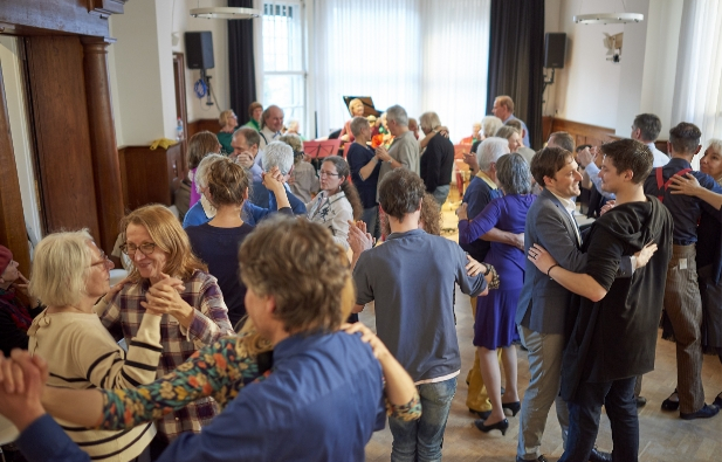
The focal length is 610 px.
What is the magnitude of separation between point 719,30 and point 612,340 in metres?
4.61

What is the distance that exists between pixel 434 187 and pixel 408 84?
540 cm

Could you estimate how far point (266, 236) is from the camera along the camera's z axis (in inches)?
42.4

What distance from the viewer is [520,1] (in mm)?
9445

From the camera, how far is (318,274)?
1.06m

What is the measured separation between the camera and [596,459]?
112 inches

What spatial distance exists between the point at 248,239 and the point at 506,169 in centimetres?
212

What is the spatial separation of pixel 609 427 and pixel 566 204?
1.36m

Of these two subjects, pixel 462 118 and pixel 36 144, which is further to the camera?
pixel 462 118

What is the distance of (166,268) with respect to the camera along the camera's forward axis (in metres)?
1.86

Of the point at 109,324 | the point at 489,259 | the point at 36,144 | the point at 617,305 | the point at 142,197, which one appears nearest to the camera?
the point at 109,324

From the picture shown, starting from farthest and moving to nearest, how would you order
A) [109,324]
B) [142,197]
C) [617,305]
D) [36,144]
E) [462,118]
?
[462,118] → [142,197] → [36,144] → [617,305] → [109,324]

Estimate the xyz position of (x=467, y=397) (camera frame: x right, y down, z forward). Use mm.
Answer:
(602, 939, 3430)

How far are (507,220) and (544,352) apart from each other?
73 cm

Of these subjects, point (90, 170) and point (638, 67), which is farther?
point (638, 67)

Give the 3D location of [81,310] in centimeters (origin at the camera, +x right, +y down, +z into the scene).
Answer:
(-76, 22, 165)

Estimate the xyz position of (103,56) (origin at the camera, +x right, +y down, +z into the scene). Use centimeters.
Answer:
(-185, -125, 436)

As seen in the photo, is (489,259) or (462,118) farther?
(462,118)

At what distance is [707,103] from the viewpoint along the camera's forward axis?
5.87 meters

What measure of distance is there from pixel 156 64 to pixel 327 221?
3.58 m

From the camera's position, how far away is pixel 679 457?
2898 millimetres

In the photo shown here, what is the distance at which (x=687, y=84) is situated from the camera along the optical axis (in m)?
6.05

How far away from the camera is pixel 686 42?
606 centimetres
